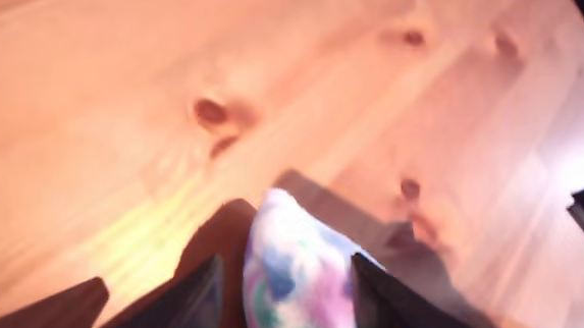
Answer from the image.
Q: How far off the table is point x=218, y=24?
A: approximately 0.0 cm
